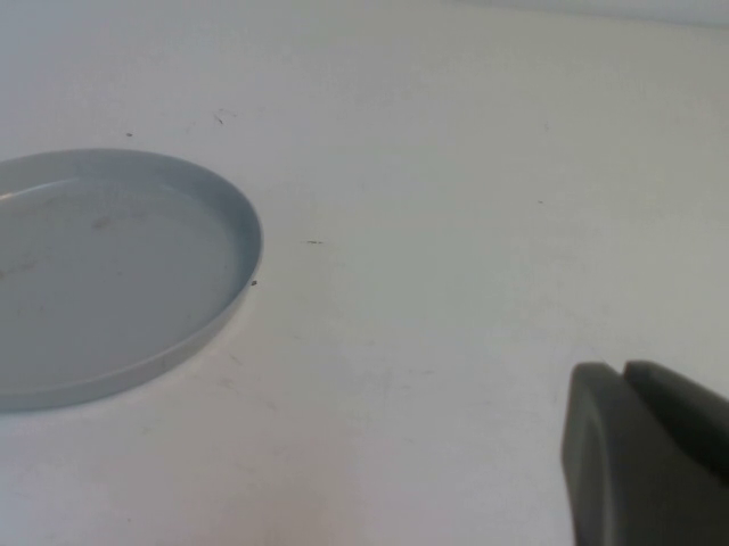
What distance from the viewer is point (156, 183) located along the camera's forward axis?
0.395m

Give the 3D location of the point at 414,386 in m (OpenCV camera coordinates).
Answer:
(0.026, 0.046, 0.299)

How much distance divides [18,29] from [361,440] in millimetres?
459

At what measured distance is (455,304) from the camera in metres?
0.343

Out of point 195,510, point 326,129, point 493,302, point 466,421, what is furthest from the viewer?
point 326,129

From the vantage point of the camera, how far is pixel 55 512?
0.240 m

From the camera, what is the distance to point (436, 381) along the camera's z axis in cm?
30.2

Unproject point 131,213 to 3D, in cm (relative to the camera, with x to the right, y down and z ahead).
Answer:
(-12.2, -3.7, 37.5)

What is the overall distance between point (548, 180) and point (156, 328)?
0.265m

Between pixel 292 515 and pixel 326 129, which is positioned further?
pixel 326 129

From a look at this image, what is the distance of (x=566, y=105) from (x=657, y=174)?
0.344ft

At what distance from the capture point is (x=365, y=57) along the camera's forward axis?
0.567 metres

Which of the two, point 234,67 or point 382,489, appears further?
point 234,67

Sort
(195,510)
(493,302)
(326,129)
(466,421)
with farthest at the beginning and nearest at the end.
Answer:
(326,129), (493,302), (466,421), (195,510)

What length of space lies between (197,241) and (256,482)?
0.494ft

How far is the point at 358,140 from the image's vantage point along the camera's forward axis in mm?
461

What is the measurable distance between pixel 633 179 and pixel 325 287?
0.773 feet

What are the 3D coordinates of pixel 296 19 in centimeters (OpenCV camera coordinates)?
(-5.2, -23.3, 61.6)

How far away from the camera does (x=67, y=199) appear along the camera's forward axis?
15.00 inches

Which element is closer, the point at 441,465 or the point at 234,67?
the point at 441,465

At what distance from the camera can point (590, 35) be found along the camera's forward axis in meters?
0.655

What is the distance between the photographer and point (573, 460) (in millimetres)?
117

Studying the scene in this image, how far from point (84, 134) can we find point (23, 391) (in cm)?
21.9
